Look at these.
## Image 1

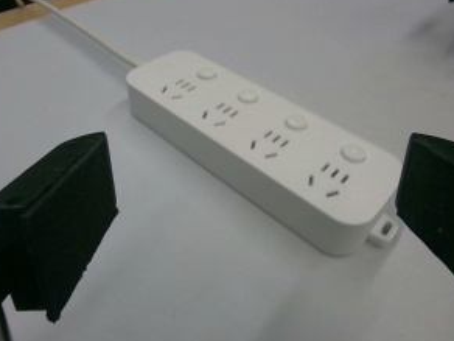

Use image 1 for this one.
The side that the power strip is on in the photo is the right.
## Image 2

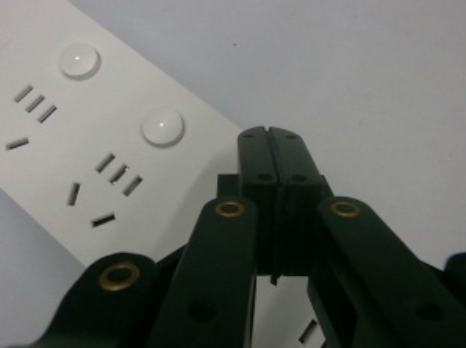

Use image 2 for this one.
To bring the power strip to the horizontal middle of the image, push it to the right.
